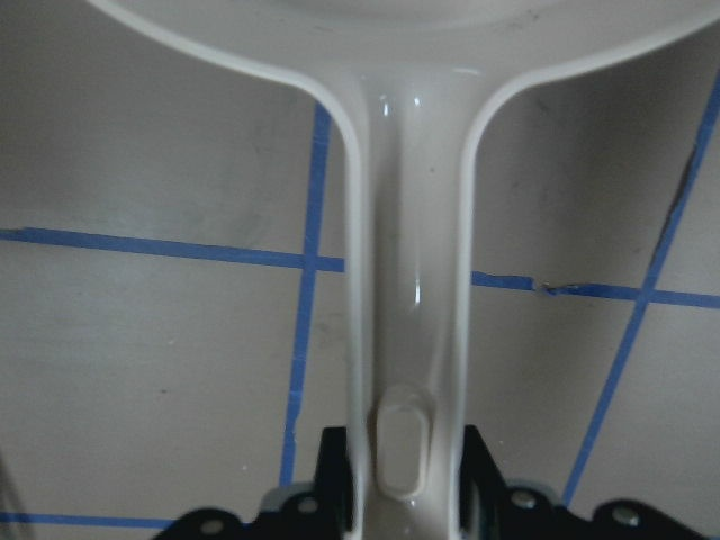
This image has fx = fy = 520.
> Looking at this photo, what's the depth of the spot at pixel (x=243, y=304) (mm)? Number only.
346
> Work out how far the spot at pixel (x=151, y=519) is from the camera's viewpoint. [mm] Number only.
414
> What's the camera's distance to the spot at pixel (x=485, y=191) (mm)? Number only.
329
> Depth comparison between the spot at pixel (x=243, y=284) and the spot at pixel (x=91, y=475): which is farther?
spot at pixel (x=91, y=475)
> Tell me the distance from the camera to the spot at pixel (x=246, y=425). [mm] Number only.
385
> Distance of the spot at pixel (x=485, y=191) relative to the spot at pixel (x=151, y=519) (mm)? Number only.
358
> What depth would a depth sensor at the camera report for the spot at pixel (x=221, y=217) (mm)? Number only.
322
